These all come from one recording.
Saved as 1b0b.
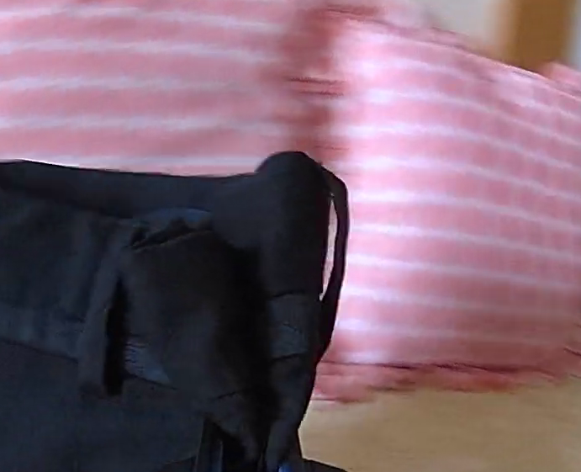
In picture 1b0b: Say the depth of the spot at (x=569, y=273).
592 mm.
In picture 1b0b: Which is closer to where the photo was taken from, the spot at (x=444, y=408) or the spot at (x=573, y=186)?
The spot at (x=444, y=408) is closer to the camera.
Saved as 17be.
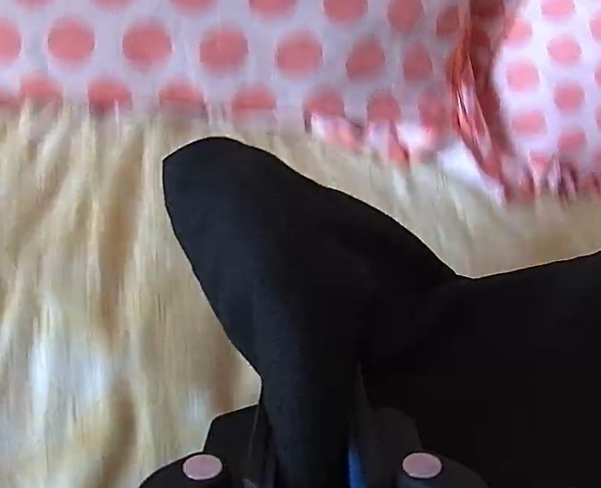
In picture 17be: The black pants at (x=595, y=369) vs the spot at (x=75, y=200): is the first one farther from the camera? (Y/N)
N.
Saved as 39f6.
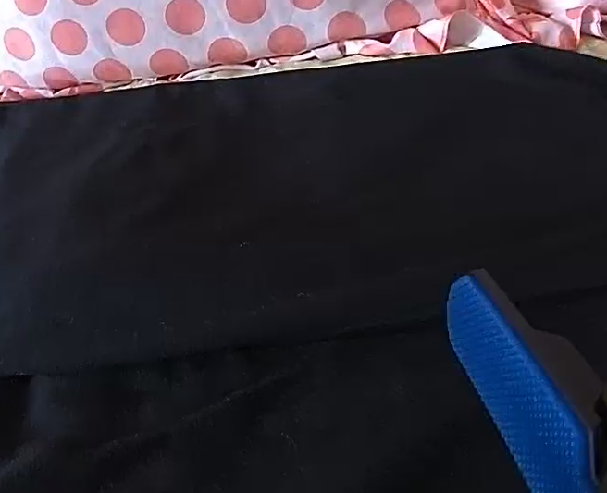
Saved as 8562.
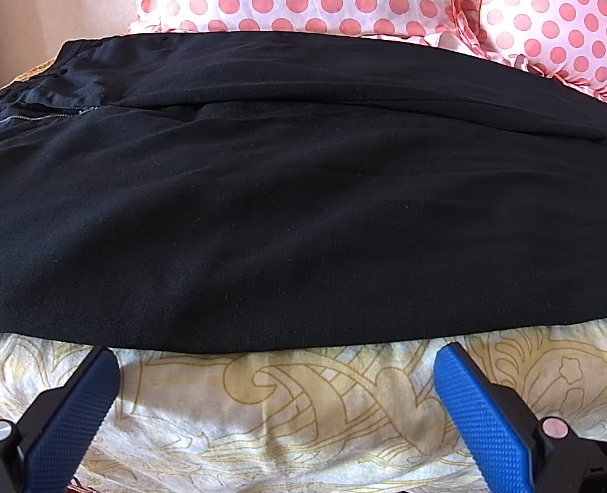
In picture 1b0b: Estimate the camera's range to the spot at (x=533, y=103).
571 mm, roughly.
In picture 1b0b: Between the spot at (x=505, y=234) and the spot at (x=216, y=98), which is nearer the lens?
The nearer one is the spot at (x=216, y=98).
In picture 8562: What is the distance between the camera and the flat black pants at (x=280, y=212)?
160 mm.
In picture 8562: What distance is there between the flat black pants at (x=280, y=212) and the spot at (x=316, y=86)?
My estimate is 138 mm.
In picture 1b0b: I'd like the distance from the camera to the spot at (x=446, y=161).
Roughly 520 mm.
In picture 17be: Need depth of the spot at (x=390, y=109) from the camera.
It's 320 mm away.
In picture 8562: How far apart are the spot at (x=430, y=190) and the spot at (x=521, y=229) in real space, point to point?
About 50 mm, straight-line.
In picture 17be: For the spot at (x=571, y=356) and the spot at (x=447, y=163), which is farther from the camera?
The spot at (x=447, y=163) is the more distant one.
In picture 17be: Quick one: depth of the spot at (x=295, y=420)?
The depth is 89 mm.
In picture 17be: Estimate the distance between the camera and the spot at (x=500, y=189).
Depth: 329 mm.
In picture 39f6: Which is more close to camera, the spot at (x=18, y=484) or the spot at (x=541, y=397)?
It's the spot at (x=541, y=397).
